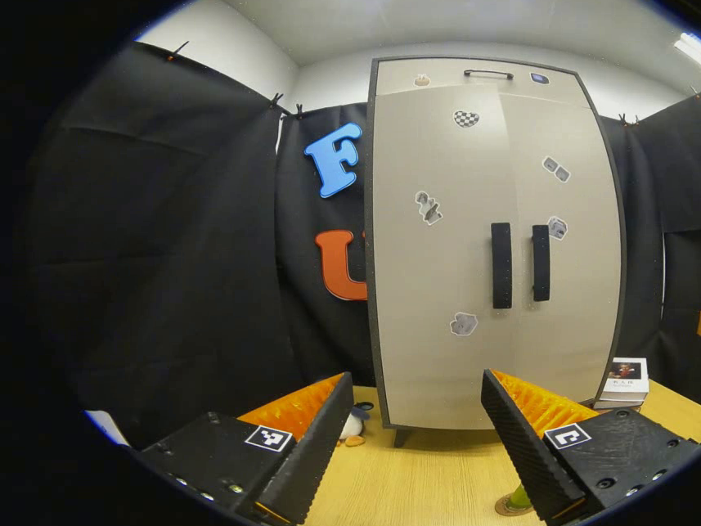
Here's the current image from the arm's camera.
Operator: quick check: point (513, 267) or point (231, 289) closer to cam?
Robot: Point (513, 267)
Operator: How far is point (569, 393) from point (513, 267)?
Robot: Roughly 35.8 cm
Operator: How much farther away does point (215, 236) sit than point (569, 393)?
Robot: Roughly 49.7 cm
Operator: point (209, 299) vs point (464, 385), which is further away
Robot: Point (209, 299)
